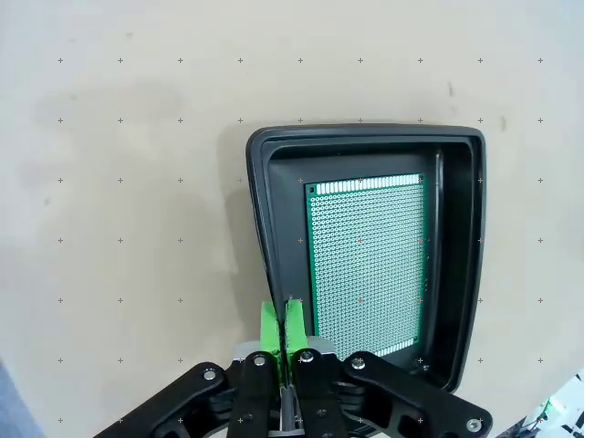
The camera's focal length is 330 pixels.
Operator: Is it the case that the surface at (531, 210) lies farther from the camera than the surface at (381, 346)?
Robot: Yes
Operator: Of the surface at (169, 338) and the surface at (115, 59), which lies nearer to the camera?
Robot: surface at (115, 59)
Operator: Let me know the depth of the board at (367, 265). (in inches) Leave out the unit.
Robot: 6.8
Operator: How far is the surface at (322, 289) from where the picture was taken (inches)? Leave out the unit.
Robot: 6.6
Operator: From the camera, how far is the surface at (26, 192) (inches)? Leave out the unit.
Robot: 5.1
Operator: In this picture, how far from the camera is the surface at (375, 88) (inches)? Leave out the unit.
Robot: 6.6
